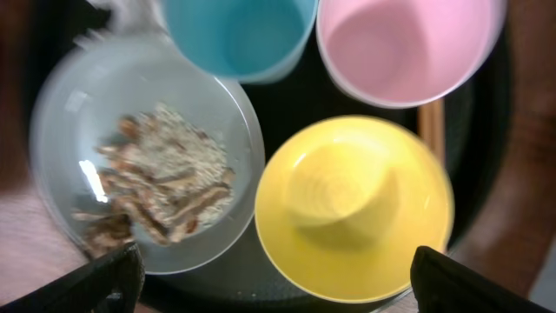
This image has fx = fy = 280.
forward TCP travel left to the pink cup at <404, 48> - 5.7 inches
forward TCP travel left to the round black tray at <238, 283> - 4.1 inches
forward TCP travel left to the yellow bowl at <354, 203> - 4.6 inches
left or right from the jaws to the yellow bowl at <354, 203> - Right
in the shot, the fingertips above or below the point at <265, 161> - Below
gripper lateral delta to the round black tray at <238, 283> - Left by 1.3 inches
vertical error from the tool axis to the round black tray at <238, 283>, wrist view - Down by 5.1 inches
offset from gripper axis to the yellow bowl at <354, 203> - Right by 2.4 inches, down by 2.2 inches
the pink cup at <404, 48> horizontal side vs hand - Right
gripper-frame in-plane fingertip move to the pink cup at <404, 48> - Right by 3.6 inches, up by 2.3 inches
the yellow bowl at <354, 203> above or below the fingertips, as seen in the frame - Above
